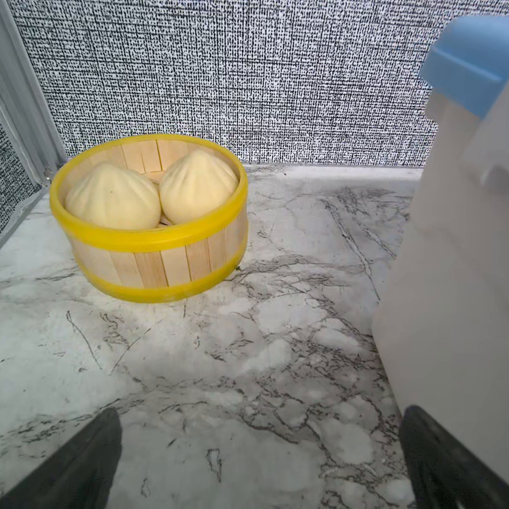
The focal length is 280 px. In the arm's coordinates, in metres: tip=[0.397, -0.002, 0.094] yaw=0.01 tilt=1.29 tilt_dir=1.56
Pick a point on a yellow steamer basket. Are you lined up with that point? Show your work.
Yellow steamer basket: at (163, 263)
Spot straight below the gripper: (247, 490)
Error right in the picture ≈ -0.067 m
Error up in the picture ≈ 0.123 m
Picture right, in the arm's axes = (cos(yaw), sin(yaw)) = (cos(0.01), sin(0.01)) = (1.000, 0.010)
Picture up, in the arm's axes = (-sin(yaw), cos(yaw)) = (-0.010, 1.000)
Move = error right × picture right + error up × picture up = -0.067 × (1.000, 0.010) + 0.123 × (-0.010, 1.000) = (-0.068, 0.122) m
Target = tip + move = (0.397, -0.002) + (-0.068, 0.122) = (0.329, 0.120) m
Length of the move = √((-0.068)² + 0.122²) = 0.140 m
Lined up (within 0.02 m)? 0.140 ≥ 0.02, so no
